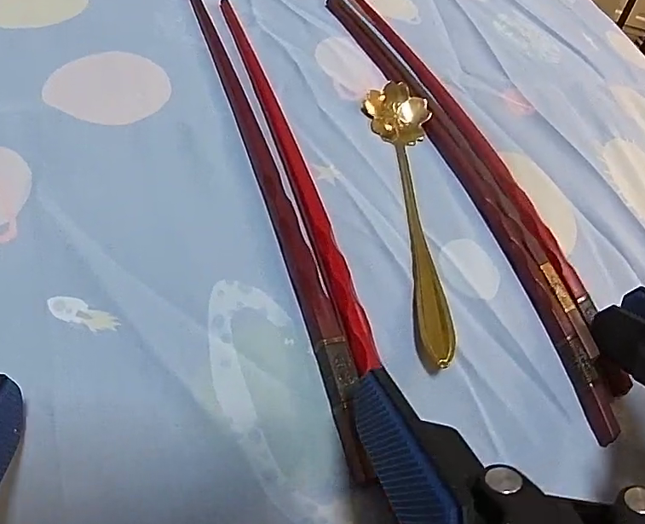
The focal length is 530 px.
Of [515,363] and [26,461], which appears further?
[515,363]

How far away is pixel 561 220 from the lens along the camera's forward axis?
20.4cm

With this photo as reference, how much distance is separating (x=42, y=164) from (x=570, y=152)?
0.765 ft

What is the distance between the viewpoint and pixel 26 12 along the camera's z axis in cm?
19.3

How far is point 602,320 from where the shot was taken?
0.166 meters

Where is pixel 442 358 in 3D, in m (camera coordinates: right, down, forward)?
(0.035, 0.027, 0.147)

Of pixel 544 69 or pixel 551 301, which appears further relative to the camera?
pixel 544 69

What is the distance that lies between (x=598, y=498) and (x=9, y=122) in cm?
23.6

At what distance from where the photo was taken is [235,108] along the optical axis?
0.606 feet

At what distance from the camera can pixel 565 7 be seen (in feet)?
1.222

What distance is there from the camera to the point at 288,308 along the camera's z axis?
0.479 feet

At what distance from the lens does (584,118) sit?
0.262 meters

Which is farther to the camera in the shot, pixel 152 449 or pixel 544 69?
pixel 544 69

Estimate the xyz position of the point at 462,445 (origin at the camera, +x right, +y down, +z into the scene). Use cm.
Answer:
(2.8, 3.4, 9.4)

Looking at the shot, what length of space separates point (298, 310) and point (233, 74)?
103mm

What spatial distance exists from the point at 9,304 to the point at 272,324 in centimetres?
7.2

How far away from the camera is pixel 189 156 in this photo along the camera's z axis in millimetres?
168
